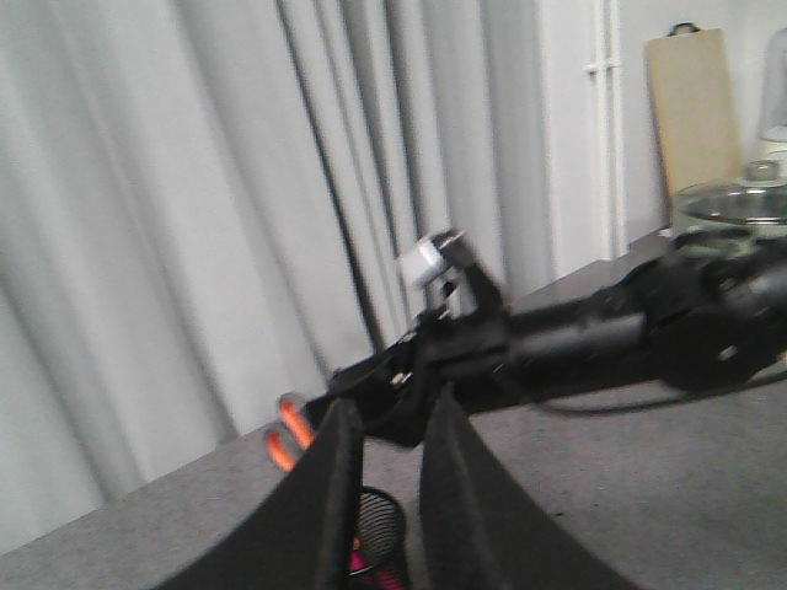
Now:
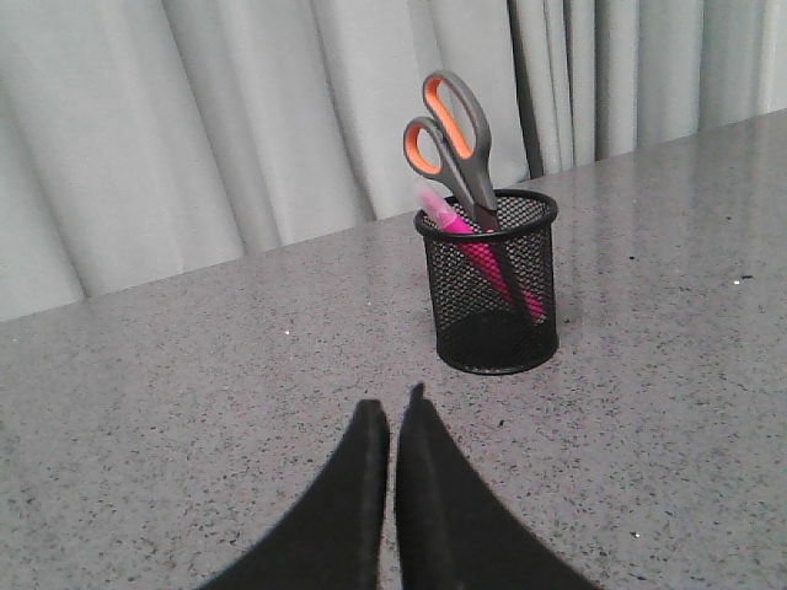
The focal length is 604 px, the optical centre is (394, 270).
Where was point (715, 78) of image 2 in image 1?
[516, 251]
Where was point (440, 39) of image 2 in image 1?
[284, 261]
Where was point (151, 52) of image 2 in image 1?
out of view
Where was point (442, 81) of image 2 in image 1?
[293, 404]
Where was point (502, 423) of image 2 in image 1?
out of view
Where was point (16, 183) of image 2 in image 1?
out of view
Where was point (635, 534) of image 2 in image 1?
out of view
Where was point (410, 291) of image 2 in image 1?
hidden
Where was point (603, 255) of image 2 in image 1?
hidden
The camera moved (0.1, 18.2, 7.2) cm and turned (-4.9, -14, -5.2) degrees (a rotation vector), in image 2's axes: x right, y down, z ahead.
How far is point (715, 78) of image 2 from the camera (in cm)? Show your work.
Same point in image 1: (516, 251)
Lens distortion: small
Corrected for the turn = (516, 251) rotated by (4.9, 14, 5.2) degrees = (686, 214)
Shift in y = 214 - 78 = 136 px
Pixels from centre = 214 - 270 = -56 px
Depth = (focal length × move down - pixels from centre × move ahead) / shift = (604 × 18.2 - (-56) × 7.2) / 136 = (10992.8 - (-403.2)) / 136 = 11396 / 136 = 83.8 cm
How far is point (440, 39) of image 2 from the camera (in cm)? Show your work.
Same point in image 1: (284, 261)
Lens distortion: small
Corrected for the turn = (284, 261) rotated by (4.9, 14, 5.2) degrees = (436, 206)
Shift in y = 206 - 39 = 167 px
Pixels from centre = 206 - 270 = -64 px
Depth = (focal length × move down - pixels from centre × move ahead) / shift = (604 × 18.2 - (-64) × 7.2) / 167 = (10992.8 - (-460.8)) / 167 = 11453.6 / 167 = 68.6 cm
